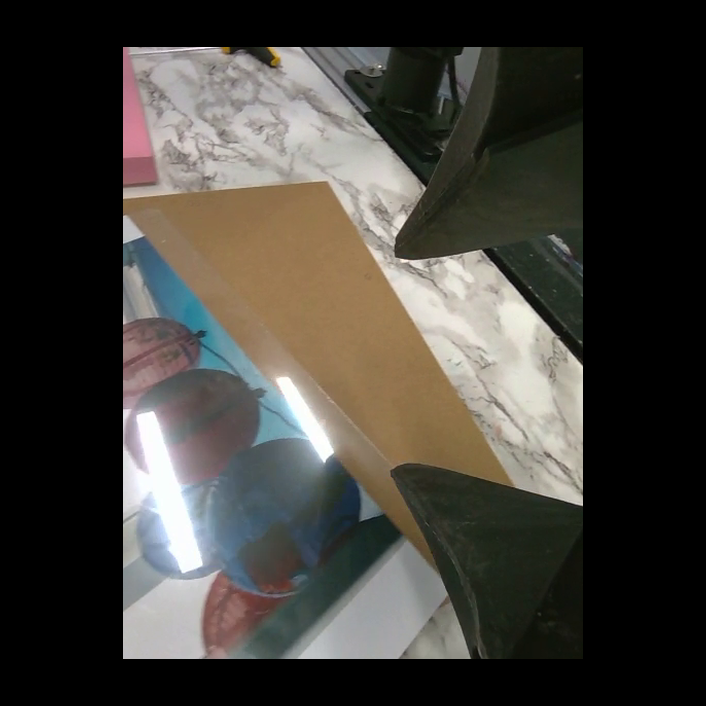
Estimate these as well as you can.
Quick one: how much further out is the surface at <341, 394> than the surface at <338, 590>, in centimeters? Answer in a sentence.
It's 5.5 cm farther away.
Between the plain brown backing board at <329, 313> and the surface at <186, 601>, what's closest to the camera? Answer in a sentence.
The closer one is the surface at <186, 601>.
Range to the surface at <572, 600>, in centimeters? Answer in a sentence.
It's about 7.1 cm away.
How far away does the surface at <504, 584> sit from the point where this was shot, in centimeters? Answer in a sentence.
That's 7.5 cm.
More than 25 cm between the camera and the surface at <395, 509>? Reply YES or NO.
NO.
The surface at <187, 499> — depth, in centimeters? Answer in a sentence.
It's about 17.8 cm away.
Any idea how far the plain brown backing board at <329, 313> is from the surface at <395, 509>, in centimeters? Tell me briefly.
Around 12.2 cm, point to point.
